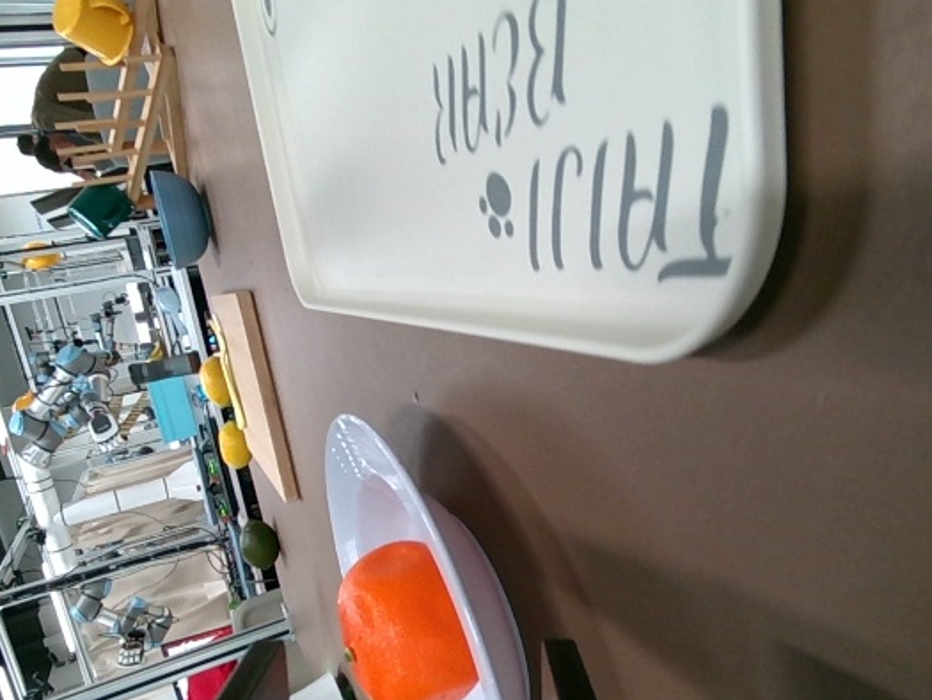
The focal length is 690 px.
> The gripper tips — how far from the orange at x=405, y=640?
11.0 centimeters.
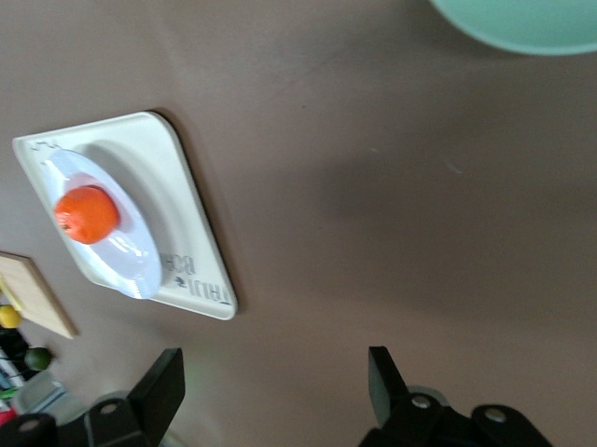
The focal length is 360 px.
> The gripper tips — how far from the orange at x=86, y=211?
40.3 centimeters.
